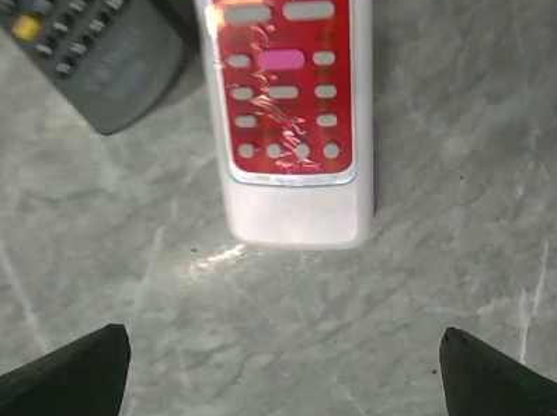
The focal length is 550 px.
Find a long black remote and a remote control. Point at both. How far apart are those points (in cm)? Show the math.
Long black remote: pixel (77, 6), depth ≈ 16.4 cm
Remote control: pixel (284, 3), depth ≈ 16.1 cm
Offset in the image plane ≈ 6.2 cm
Depth offset = 16.4 − 16.1 = 0.3 cm
Distance = √(offset in the image plane² + depth offset²) = √(6.2² + 0.3²) = 6.2 cm
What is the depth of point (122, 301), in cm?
25.5
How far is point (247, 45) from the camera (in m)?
0.17
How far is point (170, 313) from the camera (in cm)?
25.3
